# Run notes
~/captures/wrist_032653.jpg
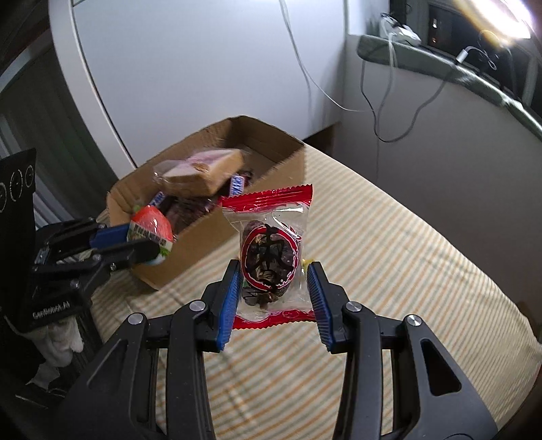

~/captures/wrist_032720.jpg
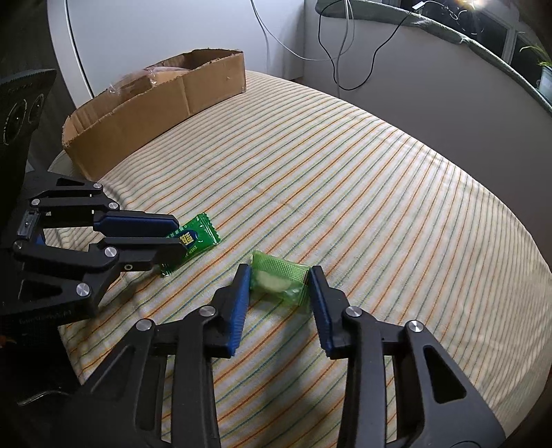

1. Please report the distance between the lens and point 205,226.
The depth of point 205,226 is 5.3 inches.
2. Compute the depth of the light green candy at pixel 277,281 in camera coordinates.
The estimated depth of the light green candy at pixel 277,281 from the camera is 4.5 inches.
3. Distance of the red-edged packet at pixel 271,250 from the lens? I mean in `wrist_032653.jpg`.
The red-edged packet at pixel 271,250 lies at roughly 4.1 inches from the camera.
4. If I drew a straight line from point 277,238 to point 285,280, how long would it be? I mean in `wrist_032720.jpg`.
Point 285,280 lies at a distance from point 277,238 of about 1.3 inches.
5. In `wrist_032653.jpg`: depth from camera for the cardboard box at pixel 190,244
The distance between the lens and the cardboard box at pixel 190,244 is 7.9 inches.
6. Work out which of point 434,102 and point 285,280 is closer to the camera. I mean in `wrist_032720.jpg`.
In the comparison between point 434,102 and point 285,280, the closer to the camera is point 285,280.
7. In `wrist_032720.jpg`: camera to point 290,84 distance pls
Point 290,84 has a depth from the camera of 11.1 inches.
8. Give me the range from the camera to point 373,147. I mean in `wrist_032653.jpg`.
Relative to the camera, point 373,147 sits at a depth of 22.8 inches.
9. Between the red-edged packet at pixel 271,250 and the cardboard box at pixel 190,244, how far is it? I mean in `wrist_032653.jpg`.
The real-world distance between the cardboard box at pixel 190,244 and the red-edged packet at pixel 271,250 is approximately 5.0 inches.
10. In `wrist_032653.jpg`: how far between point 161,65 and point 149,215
Straight-line distance, point 161,65 to point 149,215: 11.1 inches.
